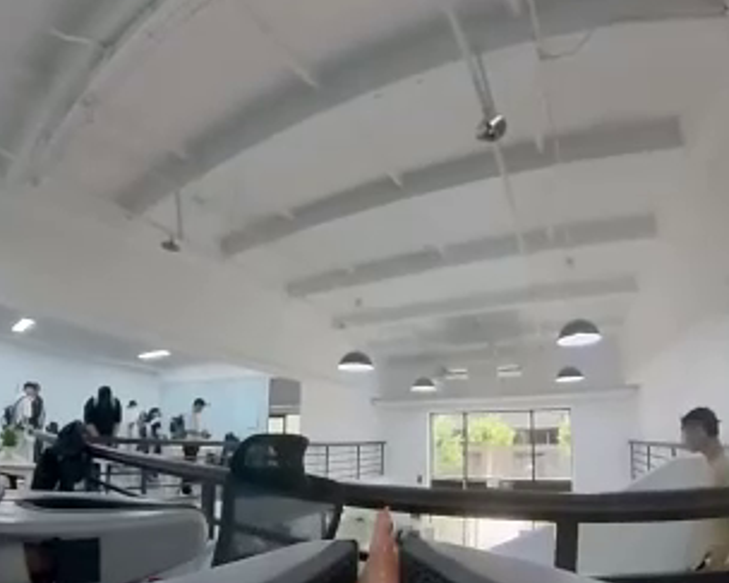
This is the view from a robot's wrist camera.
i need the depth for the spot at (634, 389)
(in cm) I'd say 492.8 cm.
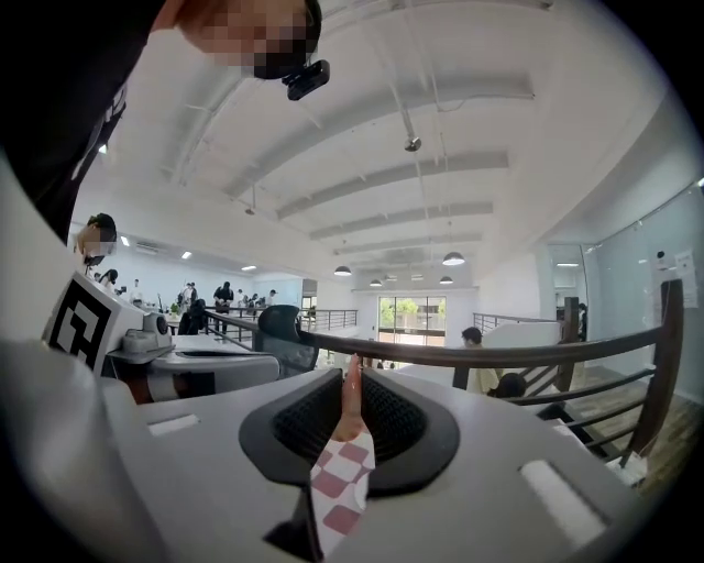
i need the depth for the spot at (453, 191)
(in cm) I'd say 303.2 cm.
